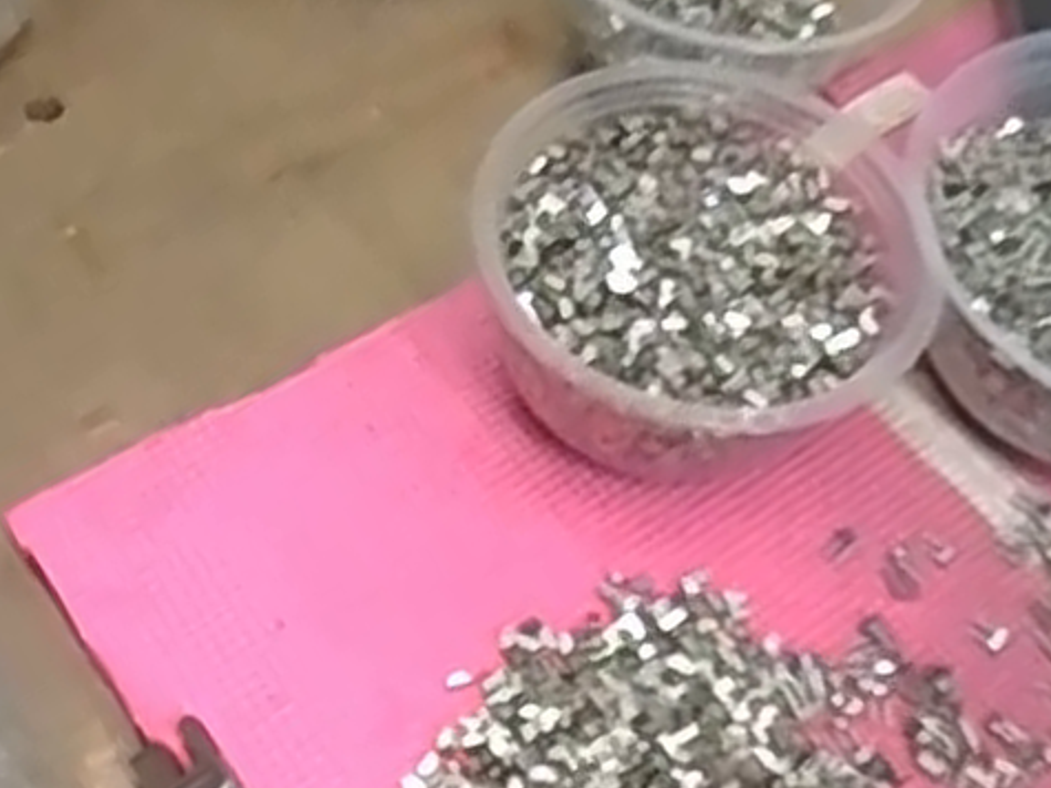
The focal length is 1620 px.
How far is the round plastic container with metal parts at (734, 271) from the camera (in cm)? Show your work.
Edges: (476, 271), (936, 271)
Actual size ≈ 12.4 cm
Size in pixels = 936 - 476 = 460 px
Depth = focal length × actual size / size in pixels = 1620 × 12.4 / 460 = 43.7 cm
